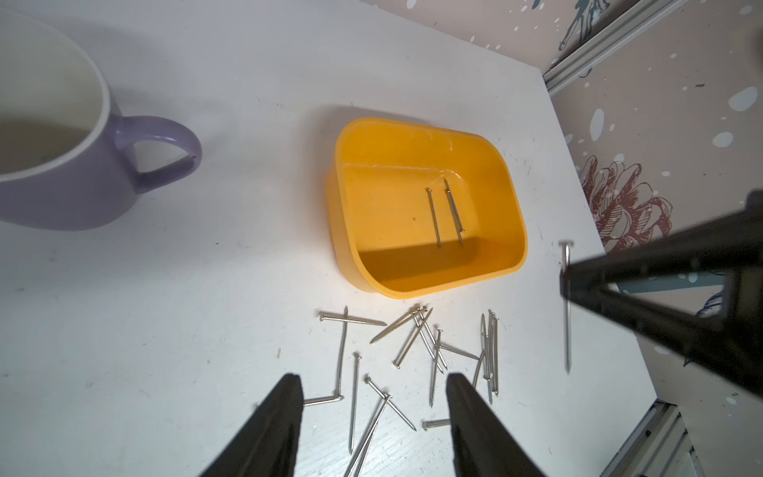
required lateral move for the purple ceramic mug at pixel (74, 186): left
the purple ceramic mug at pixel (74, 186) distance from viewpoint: 130 millimeters
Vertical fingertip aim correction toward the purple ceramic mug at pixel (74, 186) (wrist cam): up
